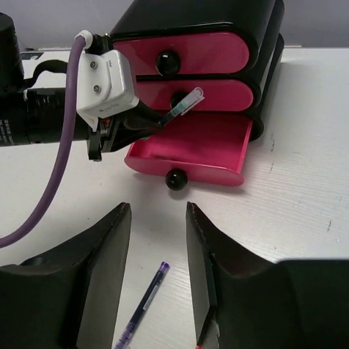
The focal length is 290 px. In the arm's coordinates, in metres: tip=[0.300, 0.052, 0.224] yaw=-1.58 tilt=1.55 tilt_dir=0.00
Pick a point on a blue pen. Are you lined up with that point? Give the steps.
Blue pen: at (142, 303)
Spot straight below the gripper: (220, 307)
Offset right in the picture ≈ -0.090 m
Offset up in the picture ≈ 0.009 m
Picture right, in the arm's axes = (cos(yaw), sin(yaw)) = (cos(-1.58), sin(-1.58)) = (-0.009, -1.000)
Picture up, in the arm's axes = (-sin(yaw), cos(yaw)) = (1.000, -0.009)
Move = offset right × picture right + offset up × picture up = -0.090 × (-0.009, -1.000) + 0.009 × (1.000, -0.009) = (0.010, 0.090) m
New position = tip + move = (0.300, 0.052) + (0.010, 0.090) = (0.310, 0.142) m
Distance to move = √(0.010² + 0.090²) = 0.091 m
Lined up (within 0.02 m)? 0.091 ≥ 0.02, so no
